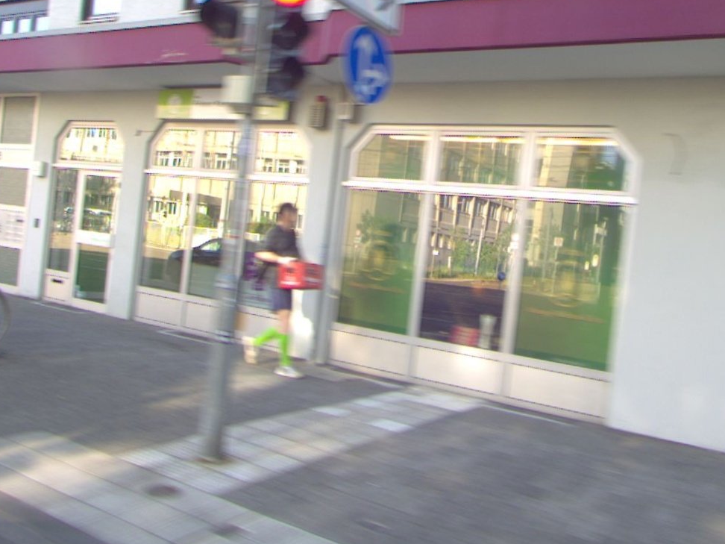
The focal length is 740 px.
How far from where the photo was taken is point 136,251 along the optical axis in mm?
11223

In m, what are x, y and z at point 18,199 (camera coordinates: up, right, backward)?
(1.20, -5.91, -12.90)

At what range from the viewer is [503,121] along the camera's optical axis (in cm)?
797

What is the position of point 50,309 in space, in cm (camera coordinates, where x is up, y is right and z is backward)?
(-56, -481, -1153)

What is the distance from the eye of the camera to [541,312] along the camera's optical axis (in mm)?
7733

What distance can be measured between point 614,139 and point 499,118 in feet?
4.21

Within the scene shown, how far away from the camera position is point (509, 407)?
771cm

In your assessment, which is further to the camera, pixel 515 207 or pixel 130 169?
pixel 130 169

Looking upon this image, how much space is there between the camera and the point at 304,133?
373 inches

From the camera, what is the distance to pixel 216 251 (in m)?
14.5

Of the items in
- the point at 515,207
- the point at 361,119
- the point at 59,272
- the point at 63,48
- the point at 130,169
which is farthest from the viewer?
the point at 59,272

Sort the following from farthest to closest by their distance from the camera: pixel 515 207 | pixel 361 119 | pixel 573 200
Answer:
1. pixel 361 119
2. pixel 515 207
3. pixel 573 200

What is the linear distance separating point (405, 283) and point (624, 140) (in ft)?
9.45

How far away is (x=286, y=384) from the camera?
758 centimetres

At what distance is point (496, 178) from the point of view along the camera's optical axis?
8.11 metres

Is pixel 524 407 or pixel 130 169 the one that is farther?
pixel 130 169

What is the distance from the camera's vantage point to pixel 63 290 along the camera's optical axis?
12.3 meters

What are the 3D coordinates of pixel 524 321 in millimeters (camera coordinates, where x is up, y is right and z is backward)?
(-520, 1750, -7847)

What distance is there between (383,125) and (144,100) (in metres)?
4.31

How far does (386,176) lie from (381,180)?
0.09 metres

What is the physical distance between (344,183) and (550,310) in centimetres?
300

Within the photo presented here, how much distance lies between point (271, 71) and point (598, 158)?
4075mm
